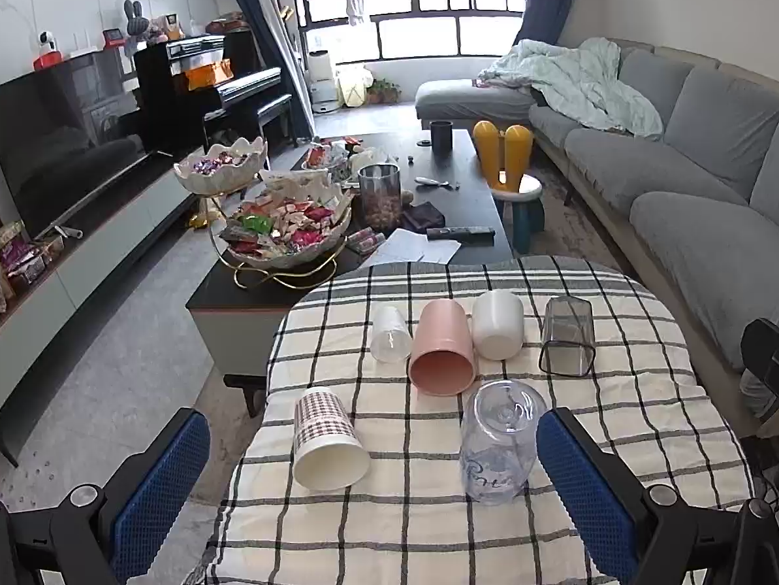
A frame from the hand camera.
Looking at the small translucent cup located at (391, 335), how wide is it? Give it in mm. About 46 millimeters
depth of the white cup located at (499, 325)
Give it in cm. About 45.0 centimeters
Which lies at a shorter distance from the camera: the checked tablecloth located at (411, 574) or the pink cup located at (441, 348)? The checked tablecloth
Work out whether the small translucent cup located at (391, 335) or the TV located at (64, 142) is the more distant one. The TV
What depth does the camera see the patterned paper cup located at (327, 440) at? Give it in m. About 0.339 meters
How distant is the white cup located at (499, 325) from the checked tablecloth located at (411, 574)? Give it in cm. About 28.6 centimeters
